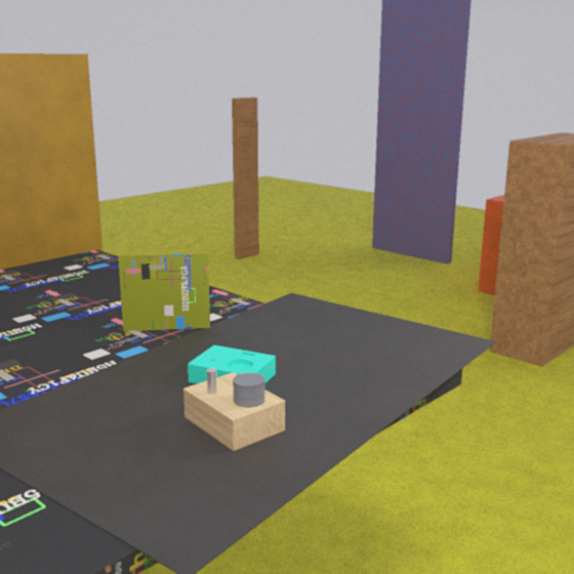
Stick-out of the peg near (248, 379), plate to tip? 2.5 cm
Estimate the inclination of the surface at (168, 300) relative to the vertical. 0°
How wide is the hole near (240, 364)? 3.3 cm
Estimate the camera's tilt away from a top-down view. 73°
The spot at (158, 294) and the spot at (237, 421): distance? 37.0 cm
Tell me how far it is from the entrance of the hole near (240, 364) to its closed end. 0.5 cm
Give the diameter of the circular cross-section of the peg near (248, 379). 3.4 cm
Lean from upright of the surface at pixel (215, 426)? 0°
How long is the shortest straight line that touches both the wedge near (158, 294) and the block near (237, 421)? 24.5 cm
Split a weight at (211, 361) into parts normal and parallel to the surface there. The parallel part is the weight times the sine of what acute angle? 0°
